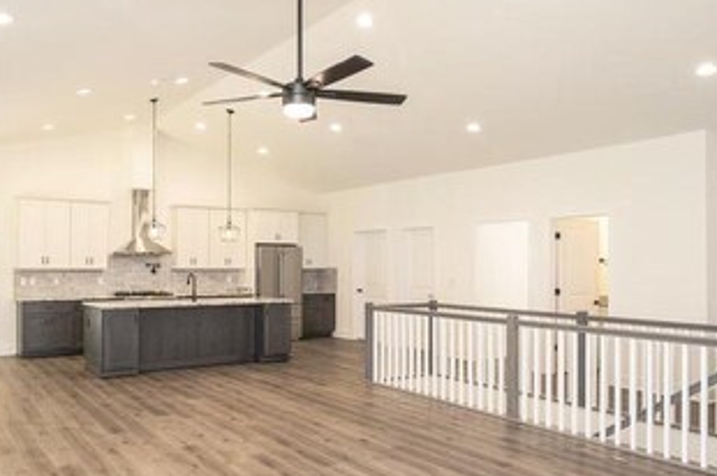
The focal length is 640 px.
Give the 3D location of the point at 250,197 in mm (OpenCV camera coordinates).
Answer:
(-2064, -724, 11817)

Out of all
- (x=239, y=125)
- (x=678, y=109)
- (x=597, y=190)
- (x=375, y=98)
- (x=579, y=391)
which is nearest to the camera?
(x=375, y=98)

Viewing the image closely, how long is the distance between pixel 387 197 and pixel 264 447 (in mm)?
7085

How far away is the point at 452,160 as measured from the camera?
31.4 ft

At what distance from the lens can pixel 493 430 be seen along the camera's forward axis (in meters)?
5.42

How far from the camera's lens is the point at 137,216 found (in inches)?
404

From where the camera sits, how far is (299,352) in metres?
10.1

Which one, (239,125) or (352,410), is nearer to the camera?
(352,410)

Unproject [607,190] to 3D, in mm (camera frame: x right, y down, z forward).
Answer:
(2851, -512, 8176)

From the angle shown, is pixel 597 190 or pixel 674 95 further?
pixel 597 190

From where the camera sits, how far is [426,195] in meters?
10.6

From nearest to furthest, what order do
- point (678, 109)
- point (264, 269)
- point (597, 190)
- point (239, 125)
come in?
point (678, 109)
point (597, 190)
point (239, 125)
point (264, 269)

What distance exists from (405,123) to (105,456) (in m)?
5.62

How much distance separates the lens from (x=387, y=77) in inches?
282

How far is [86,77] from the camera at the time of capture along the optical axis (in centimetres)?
600

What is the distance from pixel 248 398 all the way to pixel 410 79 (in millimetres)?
3801

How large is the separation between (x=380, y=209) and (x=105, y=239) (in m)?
4.73

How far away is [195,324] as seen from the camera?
8405mm

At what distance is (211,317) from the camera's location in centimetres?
858

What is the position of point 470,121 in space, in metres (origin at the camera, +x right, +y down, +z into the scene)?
(1.25, -1.34, 7.97)

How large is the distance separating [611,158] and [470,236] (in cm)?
228

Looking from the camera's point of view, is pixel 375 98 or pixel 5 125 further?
pixel 5 125

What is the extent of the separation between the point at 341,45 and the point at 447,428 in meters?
3.76
